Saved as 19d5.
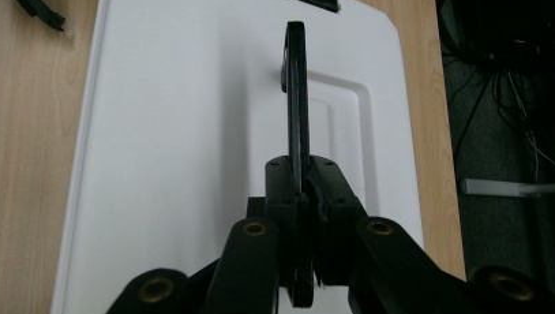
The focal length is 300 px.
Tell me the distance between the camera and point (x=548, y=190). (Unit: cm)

126.5

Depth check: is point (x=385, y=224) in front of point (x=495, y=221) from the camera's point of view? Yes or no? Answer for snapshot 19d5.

Yes

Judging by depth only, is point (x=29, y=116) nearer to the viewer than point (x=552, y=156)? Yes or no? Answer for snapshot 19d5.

Yes

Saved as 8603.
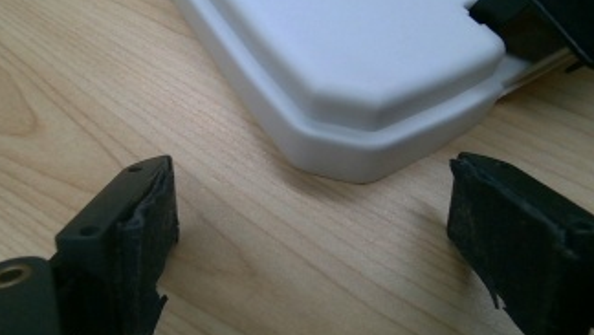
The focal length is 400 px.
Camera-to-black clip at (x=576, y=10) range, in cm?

9.3

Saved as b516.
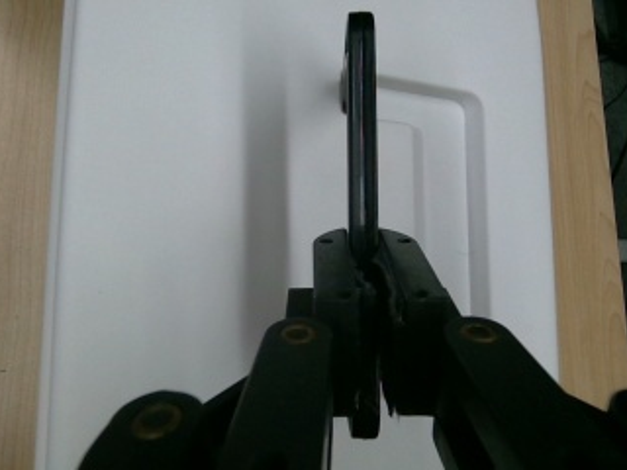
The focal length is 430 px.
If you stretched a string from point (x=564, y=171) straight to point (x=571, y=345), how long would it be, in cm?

15.0

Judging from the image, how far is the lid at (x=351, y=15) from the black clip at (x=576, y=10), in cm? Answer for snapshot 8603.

5.2

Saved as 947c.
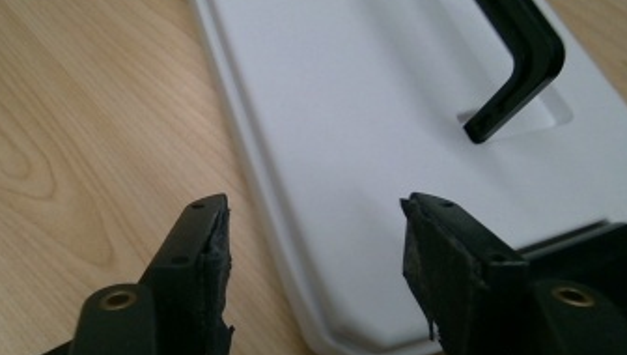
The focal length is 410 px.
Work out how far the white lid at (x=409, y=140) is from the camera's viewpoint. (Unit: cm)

16.5

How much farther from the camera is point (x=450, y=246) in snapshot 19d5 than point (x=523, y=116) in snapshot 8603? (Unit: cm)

27.9

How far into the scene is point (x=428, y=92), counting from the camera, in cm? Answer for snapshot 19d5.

43.1

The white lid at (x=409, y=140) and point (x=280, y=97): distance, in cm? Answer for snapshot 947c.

5.4

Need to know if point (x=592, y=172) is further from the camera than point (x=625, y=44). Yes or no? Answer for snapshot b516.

No

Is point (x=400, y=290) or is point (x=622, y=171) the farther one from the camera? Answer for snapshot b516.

point (x=622, y=171)

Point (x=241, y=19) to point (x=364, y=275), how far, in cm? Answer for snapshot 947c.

12.1

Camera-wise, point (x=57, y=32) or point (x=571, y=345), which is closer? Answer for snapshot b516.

point (x=57, y=32)

